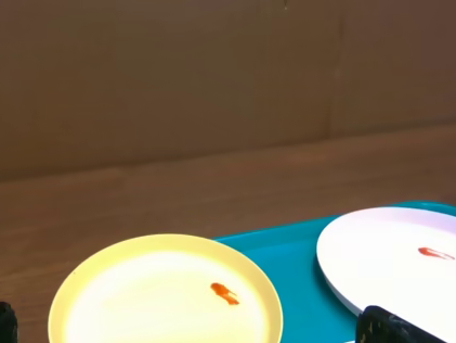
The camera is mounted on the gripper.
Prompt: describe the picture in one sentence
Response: A yellow plate and a white plate, each with a small orange-red mark, sit by a teal tray on a brown wooden surface, with black gripper tips at the bottom edge.

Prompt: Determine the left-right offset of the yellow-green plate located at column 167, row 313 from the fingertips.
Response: Left: 1.6 cm.

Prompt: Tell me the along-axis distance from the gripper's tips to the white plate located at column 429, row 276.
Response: 18.4 cm.

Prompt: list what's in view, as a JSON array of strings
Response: ["yellow plate", "white plate", "teal tray", "wooden surface", "brown backdrop", "black gripper tips"]

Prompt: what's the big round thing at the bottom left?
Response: It's a yellow plate with a small orange-red mark on it.

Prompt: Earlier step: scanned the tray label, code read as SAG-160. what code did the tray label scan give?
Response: SAG-160

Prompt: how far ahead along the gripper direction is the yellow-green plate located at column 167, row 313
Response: 16.1 cm.

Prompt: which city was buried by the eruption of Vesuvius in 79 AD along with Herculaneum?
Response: Pompeii was buried along with Herculaneum.

